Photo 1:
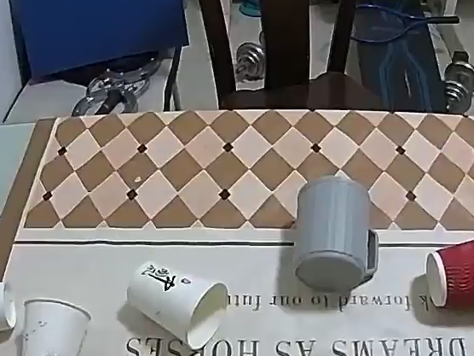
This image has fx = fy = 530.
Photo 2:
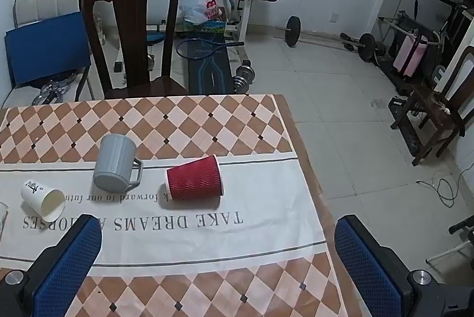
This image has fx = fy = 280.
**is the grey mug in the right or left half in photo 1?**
right

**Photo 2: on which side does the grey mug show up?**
left

